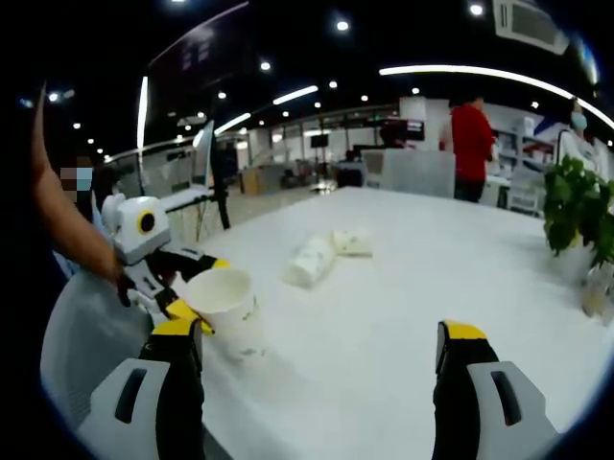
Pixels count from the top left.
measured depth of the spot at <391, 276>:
372 millimetres
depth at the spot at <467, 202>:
840 millimetres
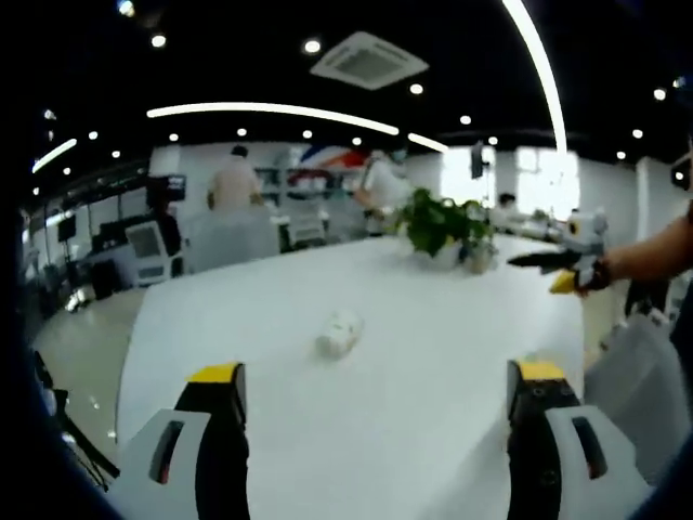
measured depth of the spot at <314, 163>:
5309 millimetres
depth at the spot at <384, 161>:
1622 millimetres
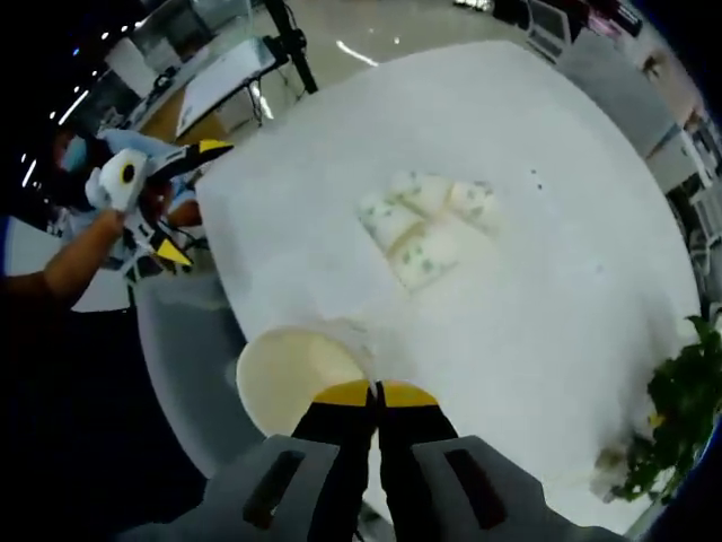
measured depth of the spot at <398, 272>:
304 millimetres
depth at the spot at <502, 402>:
293 millimetres
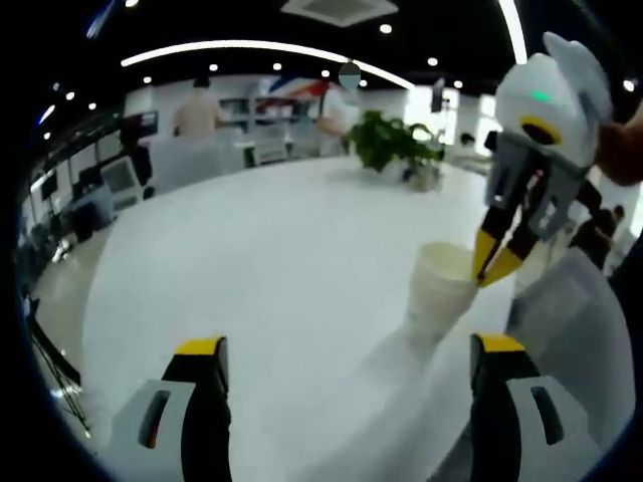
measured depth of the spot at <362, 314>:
277 millimetres
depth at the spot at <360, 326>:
259 millimetres
